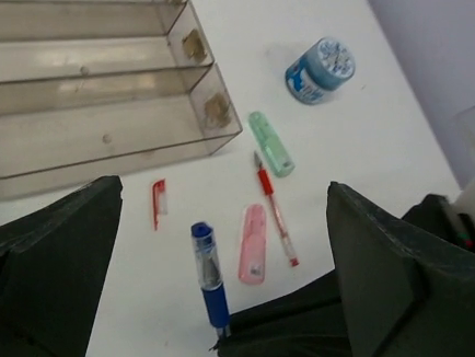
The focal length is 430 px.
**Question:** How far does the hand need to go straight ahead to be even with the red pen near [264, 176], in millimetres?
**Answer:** 202 mm.

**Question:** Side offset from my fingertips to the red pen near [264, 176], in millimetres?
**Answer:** 34 mm right.

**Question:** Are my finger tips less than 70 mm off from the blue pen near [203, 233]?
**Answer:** Yes.

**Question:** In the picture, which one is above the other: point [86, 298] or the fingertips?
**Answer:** The fingertips.

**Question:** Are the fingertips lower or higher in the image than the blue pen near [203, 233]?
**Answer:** Higher.

